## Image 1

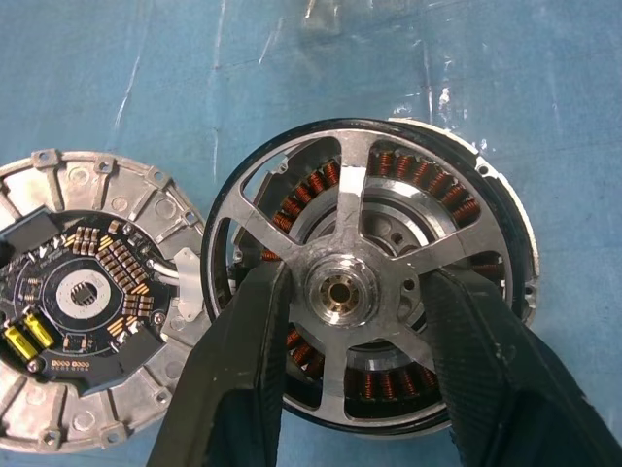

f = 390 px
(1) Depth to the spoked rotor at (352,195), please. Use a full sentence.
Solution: Seen from the camera, the spoked rotor at (352,195) lies at a depth of 3.9 in.
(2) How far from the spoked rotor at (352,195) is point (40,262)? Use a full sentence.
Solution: The actual distance between point (40,262) and the spoked rotor at (352,195) is close to 3.9 in.
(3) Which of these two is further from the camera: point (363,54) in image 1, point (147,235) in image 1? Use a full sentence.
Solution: Depth comparison of point (363,54) in image 1 and point (147,235) in image 1: the farther is point (363,54) in image 1.
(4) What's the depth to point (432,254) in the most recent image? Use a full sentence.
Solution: Point (432,254) in the most recent image sits 3.9 in from the camera.
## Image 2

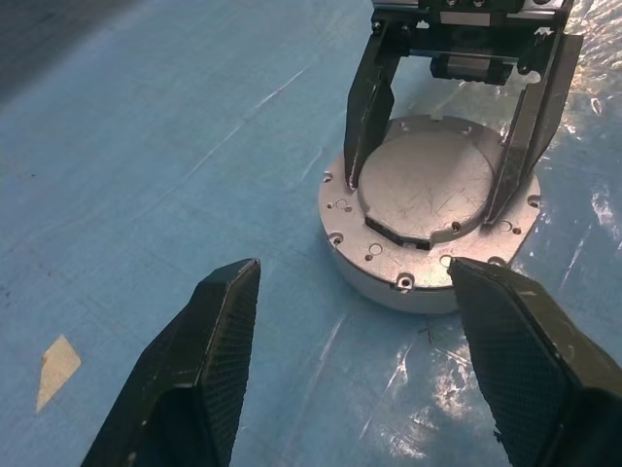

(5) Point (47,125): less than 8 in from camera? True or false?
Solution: false
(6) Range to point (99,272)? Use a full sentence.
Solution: The distance between the lens and point (99,272) is 9.0 in.
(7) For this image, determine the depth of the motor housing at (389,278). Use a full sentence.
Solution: The estimated depth of the motor housing at (389,278) from the camera is 5.9 in.
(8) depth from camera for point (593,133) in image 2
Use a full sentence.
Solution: The range from the camera to point (593,133) in image 2 is 8.1 in.
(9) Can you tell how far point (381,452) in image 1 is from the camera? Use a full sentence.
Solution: Point (381,452) in image 1 has a depth from the camera of 4.6 in.
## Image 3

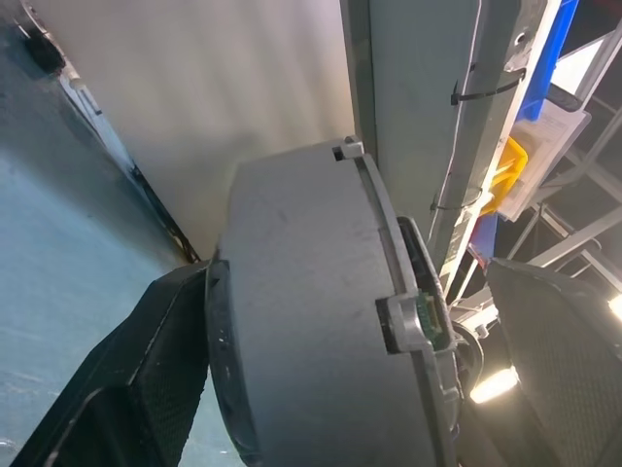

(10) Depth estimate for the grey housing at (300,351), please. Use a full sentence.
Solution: The grey housing at (300,351) is at a depth of 2.6 in.
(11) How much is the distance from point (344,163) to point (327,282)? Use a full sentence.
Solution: Between point (344,163) and point (327,282), the distance is 1.2 in.
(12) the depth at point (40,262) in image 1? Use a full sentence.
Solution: The camera depth at point (40,262) in image 1 is 4.6 in.
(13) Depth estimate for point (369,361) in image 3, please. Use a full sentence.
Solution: Seen from the camera, point (369,361) in image 3 lies at a depth of 2.6 in.
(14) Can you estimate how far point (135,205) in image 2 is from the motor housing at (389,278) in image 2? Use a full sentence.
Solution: Point (135,205) in image 2 lies at a distance from the motor housing at (389,278) in image 2 of about 7.2 in.
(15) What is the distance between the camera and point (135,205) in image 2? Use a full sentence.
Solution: From the lens, point (135,205) in image 2 is about 9.9 in away.
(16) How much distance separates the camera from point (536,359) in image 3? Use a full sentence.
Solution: From where the picture was taken, point (536,359) in image 3 is about 3.1 in away.
